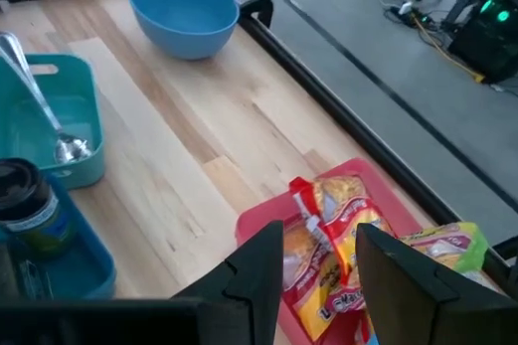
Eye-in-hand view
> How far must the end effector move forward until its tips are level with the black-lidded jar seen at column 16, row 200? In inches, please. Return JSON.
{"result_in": 4.5}
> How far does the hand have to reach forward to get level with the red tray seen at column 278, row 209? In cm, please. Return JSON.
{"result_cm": 21.0}
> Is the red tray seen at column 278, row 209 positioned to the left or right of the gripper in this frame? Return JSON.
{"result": "left"}
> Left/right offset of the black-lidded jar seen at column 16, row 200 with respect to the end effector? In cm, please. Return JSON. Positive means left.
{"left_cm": 20.8}
